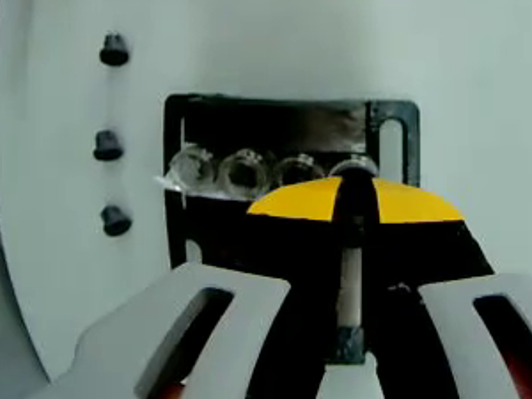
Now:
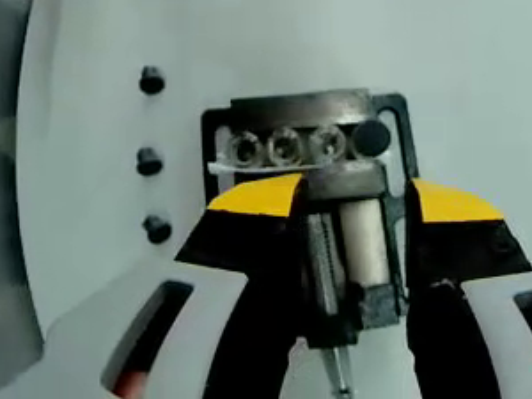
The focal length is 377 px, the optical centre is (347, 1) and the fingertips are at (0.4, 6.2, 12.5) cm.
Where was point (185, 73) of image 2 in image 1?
[154, 42]
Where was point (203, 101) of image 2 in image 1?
[169, 83]
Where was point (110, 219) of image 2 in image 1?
[69, 207]
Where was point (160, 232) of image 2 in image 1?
[119, 225]
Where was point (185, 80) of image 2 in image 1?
[153, 52]
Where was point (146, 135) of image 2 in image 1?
[107, 115]
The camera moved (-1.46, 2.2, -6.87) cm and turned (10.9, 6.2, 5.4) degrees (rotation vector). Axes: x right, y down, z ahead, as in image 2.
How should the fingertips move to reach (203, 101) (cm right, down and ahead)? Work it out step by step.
In image 1: (169, 83)
Lens distortion: large, but it mostly cancels out here
Corrected for the turn = (169, 83) rotated by (-10.9, -6.2, -5.4) degrees = (115, 191)
Shift in y = 191 - 101 = 90 px
Pixels from centre = 191 - 1 = 190 px
Depth = (focal length * move down - pixels from centre * move ahead) / shift = (377 * 2.2 - 190 * (-6.87)) / 90 = (829.4 - (-1305.3)) / 90 = 2134.7 / 90 = 23.7 cm
Right of the camera: about -9.9 cm
Down from the camera: about 6.9 cm
Offset = (right, down, depth) - fingertips = (-9.9, 6.9, 23.7) - (0.4, 6.2, 12.5) = (-10.3, 0.7, 11.2) cm
Would the fingertips close on that exact spot? no
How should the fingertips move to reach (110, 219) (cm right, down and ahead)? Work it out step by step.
In image 1: (69, 207)
Lens distortion: too large to triangulate
Depth by eye: about 18.8 cm
Right of the camera: about -16.2 cm
Down from the camera: about 14.9 cm
Offset = (right, down, depth) - fingertips = (-16.2, 14.9, 18.8) - (0.4, 6.2, 12.5) = (-16.6, 8.7, 6.3) cm
Would the fingertips close on that exact spot? no
